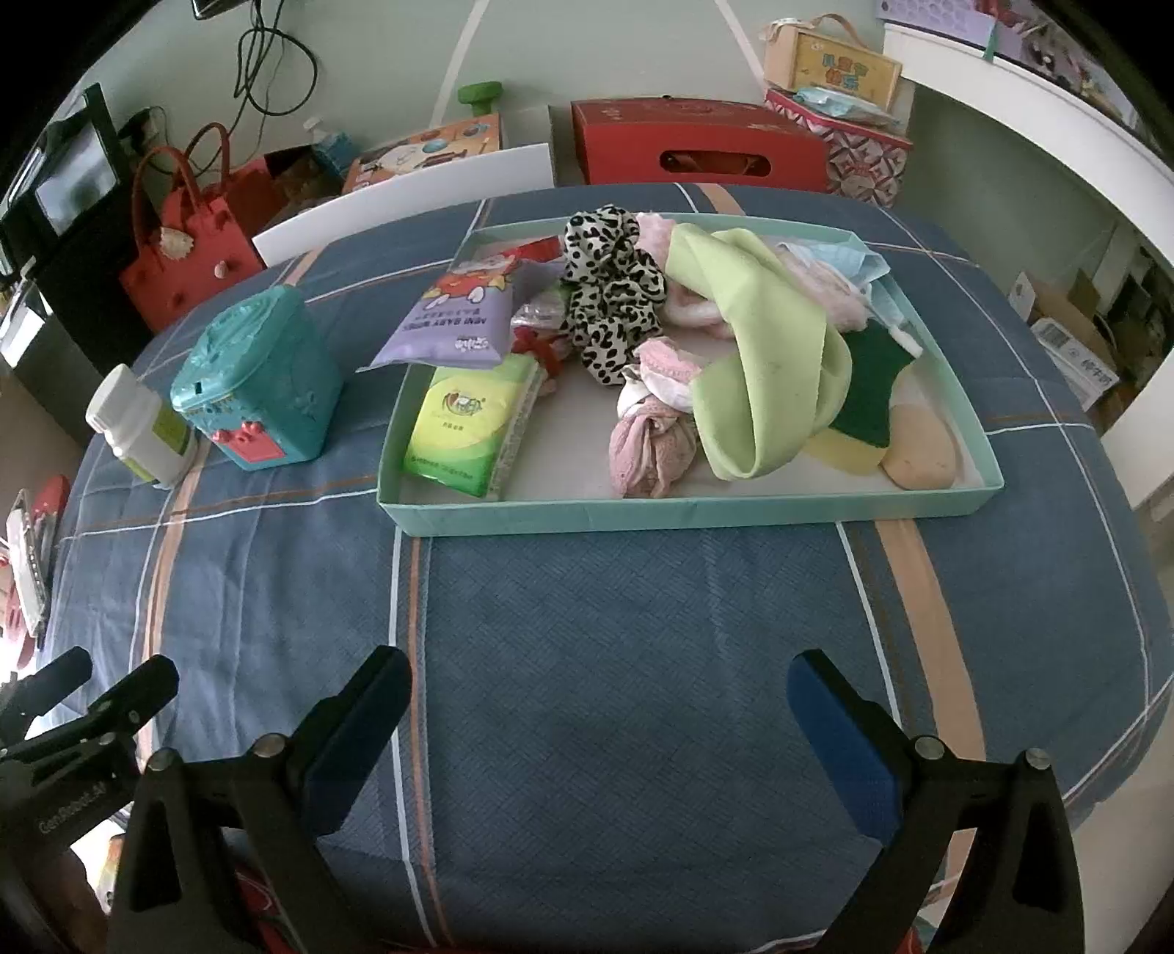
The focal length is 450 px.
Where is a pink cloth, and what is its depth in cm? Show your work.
Pixel: (654, 442)
Edges: (612, 432), (685, 471)
Size in pixels = √((685 − 612)² + (471 − 432)²) = 83 px
Real size ≈ 3.4 cm
Depth = focal length × real size / size in pixels = 450 × 3.4 / 83 = 18.4 cm
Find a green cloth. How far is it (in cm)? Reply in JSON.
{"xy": [764, 398], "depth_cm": 13.1}
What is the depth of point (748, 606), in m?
0.170
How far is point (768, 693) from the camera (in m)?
0.153
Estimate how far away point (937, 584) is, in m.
0.164
